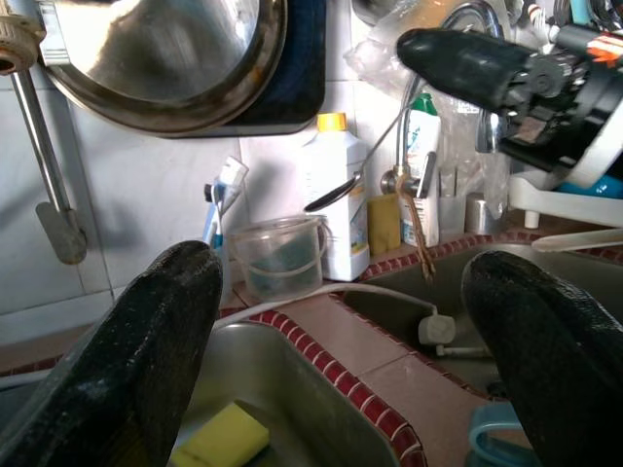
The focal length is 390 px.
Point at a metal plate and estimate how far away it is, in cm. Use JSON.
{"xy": [171, 68], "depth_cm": 40.1}
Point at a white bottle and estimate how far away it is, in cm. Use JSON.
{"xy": [334, 155], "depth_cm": 49.7}
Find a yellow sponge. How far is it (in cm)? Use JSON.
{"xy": [228, 442], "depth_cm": 44.5}
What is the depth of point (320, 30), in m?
0.499
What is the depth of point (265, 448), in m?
0.455
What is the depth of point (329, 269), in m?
0.544
